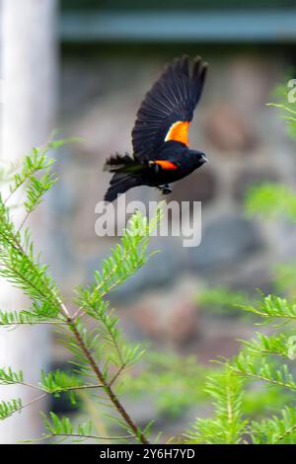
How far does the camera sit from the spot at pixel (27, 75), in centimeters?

264.9 centimeters

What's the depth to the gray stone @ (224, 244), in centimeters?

339.4 centimeters

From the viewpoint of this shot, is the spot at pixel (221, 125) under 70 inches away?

nope

